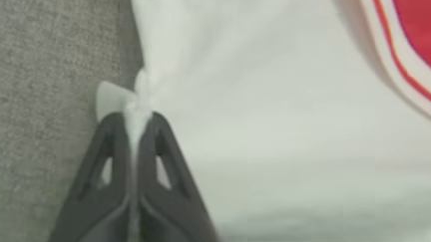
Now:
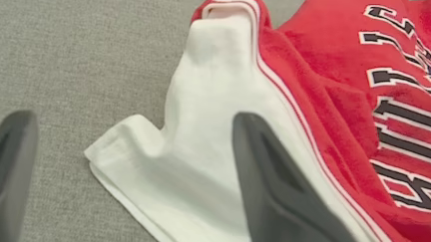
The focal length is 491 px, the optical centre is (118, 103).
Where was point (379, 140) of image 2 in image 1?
out of view
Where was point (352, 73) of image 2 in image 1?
out of view
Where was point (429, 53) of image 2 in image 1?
out of view
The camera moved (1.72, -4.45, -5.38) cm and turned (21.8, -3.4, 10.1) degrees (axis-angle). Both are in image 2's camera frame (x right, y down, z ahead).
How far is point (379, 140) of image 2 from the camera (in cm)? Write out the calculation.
Match in image 1: out of view, so can't triangulate
Estimated depth ~ 23.4 cm
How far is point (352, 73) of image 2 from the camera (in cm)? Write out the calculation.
Match in image 1: out of view, so can't triangulate
Estimated depth ~ 24.6 cm
